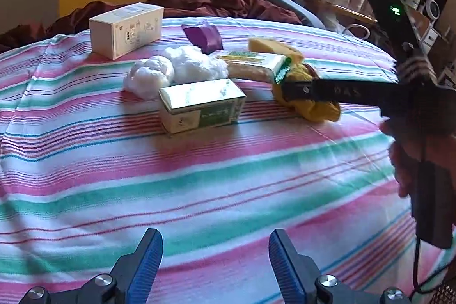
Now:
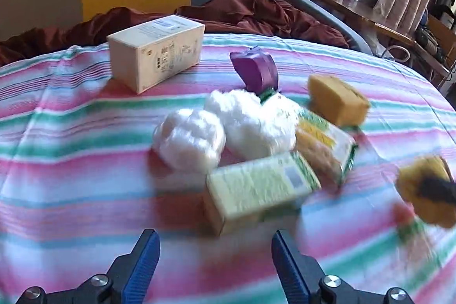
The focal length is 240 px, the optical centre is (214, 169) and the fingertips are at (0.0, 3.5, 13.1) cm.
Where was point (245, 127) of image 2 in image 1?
[187, 64]
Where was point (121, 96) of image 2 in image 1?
[100, 62]
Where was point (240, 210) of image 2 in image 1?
[183, 106]
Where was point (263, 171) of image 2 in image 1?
[202, 87]
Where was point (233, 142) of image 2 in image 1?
[180, 77]
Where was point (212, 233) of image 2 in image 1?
[166, 134]
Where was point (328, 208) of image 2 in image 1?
[263, 122]
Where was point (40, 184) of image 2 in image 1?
[39, 122]
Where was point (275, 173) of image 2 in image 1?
[211, 88]
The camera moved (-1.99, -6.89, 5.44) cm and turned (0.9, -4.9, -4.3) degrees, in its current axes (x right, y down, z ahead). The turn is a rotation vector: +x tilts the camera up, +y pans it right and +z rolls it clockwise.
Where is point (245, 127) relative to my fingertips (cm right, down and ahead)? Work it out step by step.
In image 1: (187, 64)
Lens distortion: too large to triangulate
Depth by eye ≈ 16.6 cm
Right of the camera = (x - centre x) * depth / focal length = (245 - 214) * 16.6 / 240 = 2.1 cm
Down from the camera = (y - centre y) * depth / focal length = (127 - 169) * 16.6 / 240 = -2.9 cm
Offset = (right, down, depth) - fingertips = (2.1, -2.9, 16.6) - (0.0, 3.5, 13.1) = (2.1, -6.4, 3.5) cm
Between the fingers? no
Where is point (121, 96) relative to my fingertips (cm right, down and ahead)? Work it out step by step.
In image 1: (100, 62)
Lens distortion: too large to triangulate
Depth by eye ≈ 21.6 cm
Right of the camera ≈ -9.2 cm
Down from the camera ≈ -7.2 cm
Offset = (right, down, depth) - fingertips = (-9.2, -7.2, 21.6) - (0.0, 3.5, 13.1) = (-9.2, -10.7, 8.5) cm
Between the fingers? no
